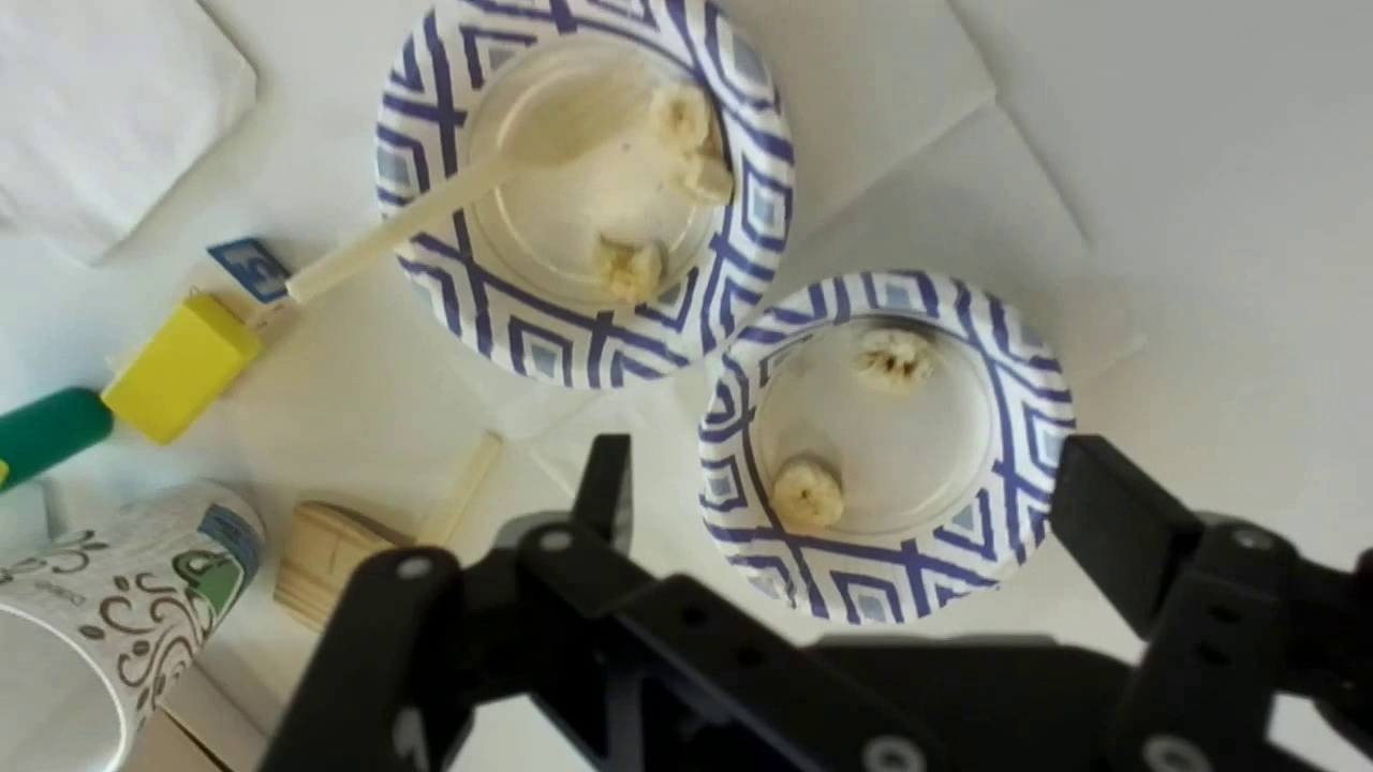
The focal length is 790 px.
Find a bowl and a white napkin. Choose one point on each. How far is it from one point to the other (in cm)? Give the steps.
Bowl: at (936, 454), depth ≈ 32.0 cm
White napkin: at (126, 76), depth ≈ 30.9 cm
Offset in the image plane ≈ 35.5 cm
Depth offset = 32.0 − 30.9 = 1.1 cm
Total distance = √(offset in the image plane² + depth offset²) = √(35.5² + 1.1²) = 35.5 cm
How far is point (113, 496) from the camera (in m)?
0.387
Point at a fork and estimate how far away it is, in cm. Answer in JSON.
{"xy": [593, 108], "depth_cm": 29.1}
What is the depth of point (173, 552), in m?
0.326
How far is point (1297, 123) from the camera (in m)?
0.288
